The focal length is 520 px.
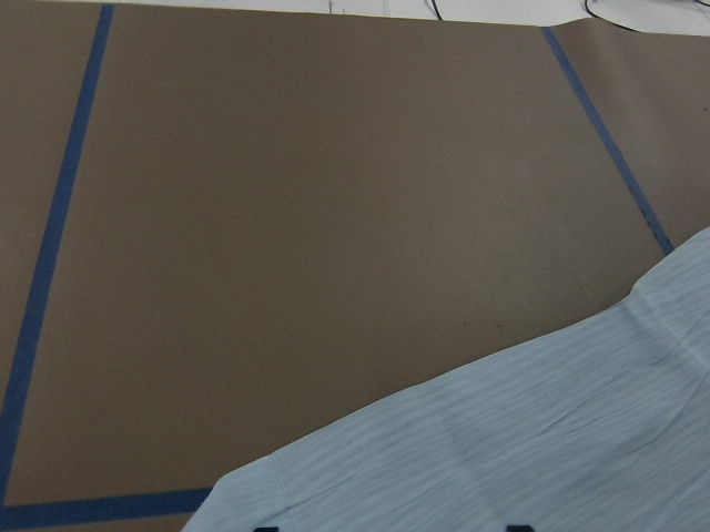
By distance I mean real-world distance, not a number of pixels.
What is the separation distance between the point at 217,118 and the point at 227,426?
22.3 centimetres

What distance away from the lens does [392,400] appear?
0.893ft

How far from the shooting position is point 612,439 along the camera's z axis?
0.908 ft

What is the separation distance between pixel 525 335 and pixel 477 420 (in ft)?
0.21

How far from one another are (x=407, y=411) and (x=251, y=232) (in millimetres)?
144

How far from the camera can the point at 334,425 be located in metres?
0.26

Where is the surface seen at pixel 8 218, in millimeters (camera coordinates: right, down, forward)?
(-205, -30, 303)

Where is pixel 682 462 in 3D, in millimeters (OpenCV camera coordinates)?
(176, 104, 275)

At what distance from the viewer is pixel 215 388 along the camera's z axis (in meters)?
0.27

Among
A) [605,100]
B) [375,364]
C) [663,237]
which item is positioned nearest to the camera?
[375,364]

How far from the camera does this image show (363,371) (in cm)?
28.1

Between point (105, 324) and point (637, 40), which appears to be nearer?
point (105, 324)

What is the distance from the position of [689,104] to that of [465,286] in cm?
31.7

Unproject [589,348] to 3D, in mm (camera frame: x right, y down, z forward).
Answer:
(139, 47, 307)

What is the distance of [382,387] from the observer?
278 mm

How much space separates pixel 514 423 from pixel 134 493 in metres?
0.19

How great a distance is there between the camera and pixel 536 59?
471 millimetres

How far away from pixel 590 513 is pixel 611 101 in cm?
35.0

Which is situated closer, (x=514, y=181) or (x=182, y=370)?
(x=182, y=370)

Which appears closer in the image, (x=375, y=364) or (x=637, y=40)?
(x=375, y=364)

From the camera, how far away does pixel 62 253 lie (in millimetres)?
296

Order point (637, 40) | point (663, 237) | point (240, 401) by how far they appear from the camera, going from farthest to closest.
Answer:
point (637, 40) > point (663, 237) > point (240, 401)

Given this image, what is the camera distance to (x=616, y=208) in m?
0.38
